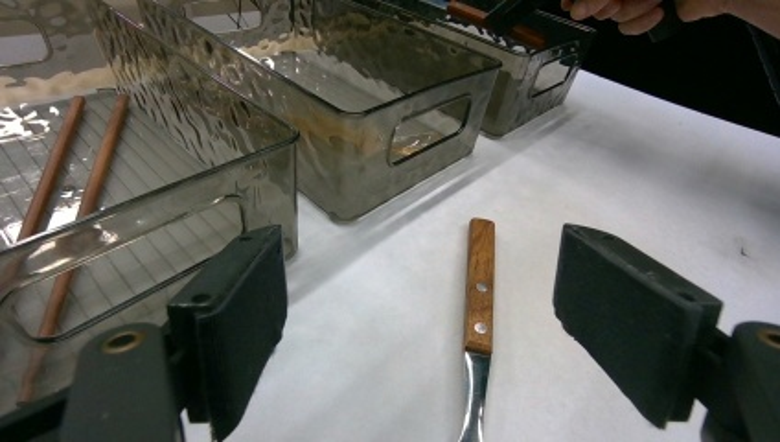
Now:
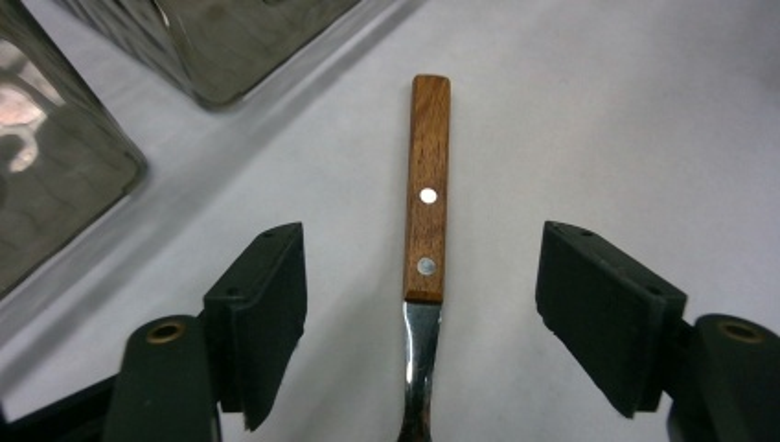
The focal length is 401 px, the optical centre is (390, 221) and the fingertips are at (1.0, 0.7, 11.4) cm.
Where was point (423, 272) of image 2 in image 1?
[479, 331]
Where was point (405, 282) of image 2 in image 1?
[466, 337]
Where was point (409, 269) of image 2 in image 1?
[468, 329]
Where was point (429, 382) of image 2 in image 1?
[482, 406]
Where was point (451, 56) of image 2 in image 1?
[494, 211]
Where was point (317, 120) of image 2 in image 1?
[405, 237]
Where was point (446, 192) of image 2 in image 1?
[493, 287]
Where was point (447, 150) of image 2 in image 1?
[493, 265]
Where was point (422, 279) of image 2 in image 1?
[478, 335]
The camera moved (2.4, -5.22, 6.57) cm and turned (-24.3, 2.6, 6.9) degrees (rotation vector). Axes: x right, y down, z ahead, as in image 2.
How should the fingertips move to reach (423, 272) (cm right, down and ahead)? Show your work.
In image 1: (479, 331)
Lens distortion: small
Without the rotation = (479, 331) rotated by (24.3, -2.6, -6.9) degrees = (460, 148)
Disparity in y = 148 − 272 = -124 px
Pixels from centre = 148 − 221 = -73 px
Depth = (focal length × move down − pixels from centre × move ahead) / disparity = (401 × (-5.22) − (-73) × 6.57) / (-124) = (-2093.22 − (-479.61)) / (-124) = -1613.61 / (-124) = 13.0 cm
Right of the camera = (x − centre x) × depth / focal length = (423 − 390) × 13.0 / 401 = 1.1 cm
Down from the camera = (y − centre y) × depth / focal length = (272 − 221) × 13.0 / 401 = 1.7 cm
From the fingertips = (right, down, depth) − fingertips = (1.1, 1.7, 13.0) − (1.0, 0.7, 11.4) = (0.1, 1.0, 1.6) cm
Would closing now pinch that exact spot? maybe
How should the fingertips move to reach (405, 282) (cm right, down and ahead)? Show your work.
In image 1: (466, 337)
Lens distortion: small
Without the rotation = (466, 337) rotated by (24.3, -2.6, -6.9) degrees = (448, 155)
Disparity in y = 155 − 282 = -127 px
Pixels from centre = 155 − 221 = -66 px
Depth = (focal length × move down − pixels from centre × move ahead) / disparity = (401 × (-5.22) − (-66) × 6.57) / (-127) = (-2093.22 − (-433.62)) / (-127) = -1659.6 / (-127) = 13.1 cm
Right of the camera = (x − centre x) × depth / focal length = (405 − 390) × 13.1 / 401 = 0.5 cm
Down from the camera = (y − centre y) × depth / focal length = (282 − 221) × 13.1 / 401 = 2.0 cm
From the fingertips = (right, down, depth) − fingertips = (0.5, 2.0, 13.1) − (1.0, 0.7, 11.4) = (-0.5, 1.3, 1.7) cm
Would closing now pinch that exact spot? maybe
